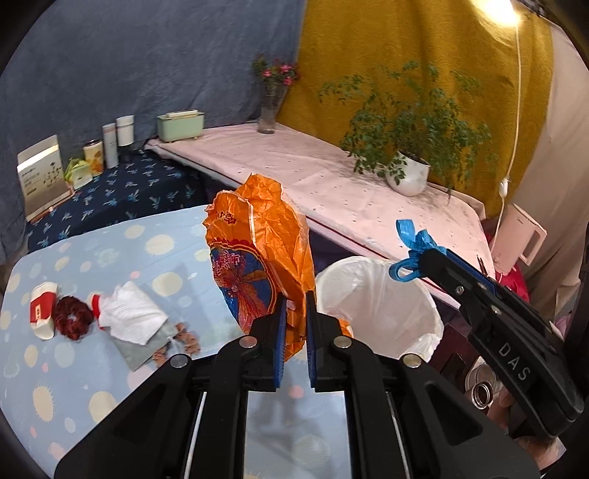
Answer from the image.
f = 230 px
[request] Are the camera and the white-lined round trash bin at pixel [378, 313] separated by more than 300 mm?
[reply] Yes.
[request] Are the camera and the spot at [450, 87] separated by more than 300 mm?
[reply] Yes.
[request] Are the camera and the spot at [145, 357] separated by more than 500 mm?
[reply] No.
